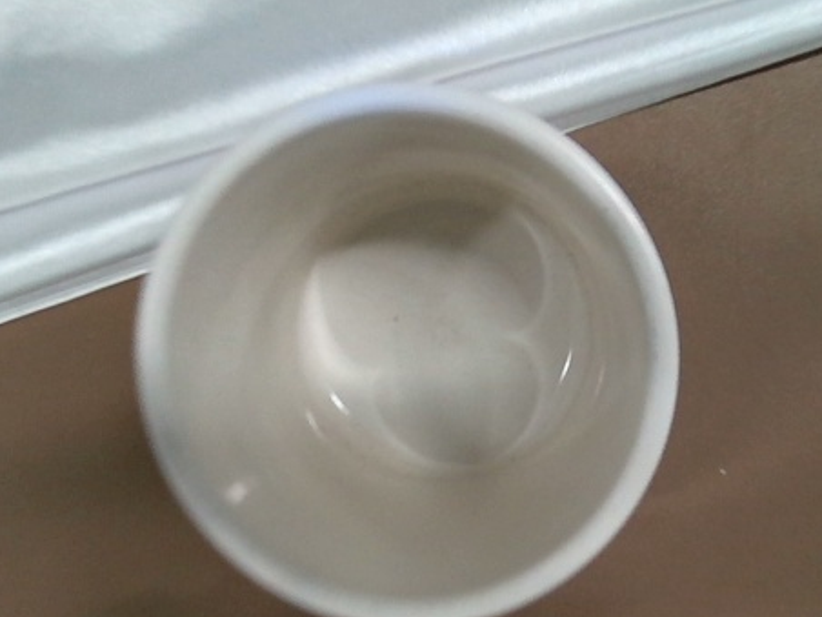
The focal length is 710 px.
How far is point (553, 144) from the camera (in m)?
0.184
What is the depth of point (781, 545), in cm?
20.2
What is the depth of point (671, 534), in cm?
20.4
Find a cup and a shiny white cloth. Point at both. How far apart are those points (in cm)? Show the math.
Cup: at (408, 324), depth ~ 19.7 cm
Shiny white cloth: at (53, 93), depth ~ 19.1 cm
Offset in the image plane ~ 11.6 cm
Depth offset = 19.7 - 19.1 = 0.6 cm
Total distance = sqrt(offset in the image plane**2 + depth offset**2) = sqrt(11.6**2 + 0.6**2) = 11.6 cm
